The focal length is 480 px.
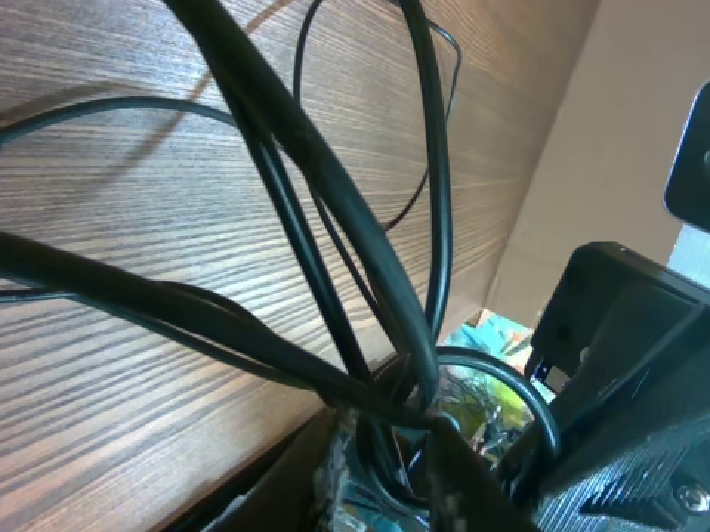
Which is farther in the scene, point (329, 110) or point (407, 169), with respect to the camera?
point (407, 169)

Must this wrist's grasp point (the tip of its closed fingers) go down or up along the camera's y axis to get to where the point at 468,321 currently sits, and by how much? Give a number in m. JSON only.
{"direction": "down", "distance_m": 0.070}

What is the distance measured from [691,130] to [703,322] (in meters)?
0.051

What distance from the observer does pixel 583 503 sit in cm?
9.6

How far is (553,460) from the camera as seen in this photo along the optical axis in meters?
0.094

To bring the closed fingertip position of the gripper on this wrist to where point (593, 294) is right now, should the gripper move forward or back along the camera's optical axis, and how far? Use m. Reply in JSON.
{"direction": "forward", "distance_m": 0.059}

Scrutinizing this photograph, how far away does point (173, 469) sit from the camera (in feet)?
1.028

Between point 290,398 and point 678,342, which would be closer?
point 678,342

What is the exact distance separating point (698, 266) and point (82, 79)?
21.7cm

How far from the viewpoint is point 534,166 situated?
811mm

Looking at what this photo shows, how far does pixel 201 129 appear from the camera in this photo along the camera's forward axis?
223 mm

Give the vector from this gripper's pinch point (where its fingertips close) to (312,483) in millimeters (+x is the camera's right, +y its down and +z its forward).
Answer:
(-12, -3, -26)

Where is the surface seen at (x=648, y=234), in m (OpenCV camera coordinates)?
(0.481, -0.052, 0.749)

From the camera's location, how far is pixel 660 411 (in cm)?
10.0

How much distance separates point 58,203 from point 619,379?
19.5 cm

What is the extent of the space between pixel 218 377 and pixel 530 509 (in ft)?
0.835

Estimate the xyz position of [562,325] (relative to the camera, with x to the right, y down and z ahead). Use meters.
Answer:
(0.075, 0.021, 0.167)

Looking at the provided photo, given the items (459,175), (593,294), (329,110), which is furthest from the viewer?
(459,175)

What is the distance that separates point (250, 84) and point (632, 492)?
0.122 meters

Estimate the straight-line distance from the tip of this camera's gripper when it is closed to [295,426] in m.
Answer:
0.367

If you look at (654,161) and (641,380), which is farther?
(654,161)

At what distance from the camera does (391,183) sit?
1.309 feet

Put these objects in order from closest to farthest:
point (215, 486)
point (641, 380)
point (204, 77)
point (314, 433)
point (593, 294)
point (314, 433), point (641, 380), point (593, 294), point (204, 77), point (215, 486)

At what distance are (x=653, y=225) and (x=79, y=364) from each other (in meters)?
0.807

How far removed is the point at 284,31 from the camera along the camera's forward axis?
238 millimetres

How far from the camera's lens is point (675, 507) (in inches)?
4.72

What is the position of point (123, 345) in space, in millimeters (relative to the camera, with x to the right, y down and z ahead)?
(-111, 38, 238)
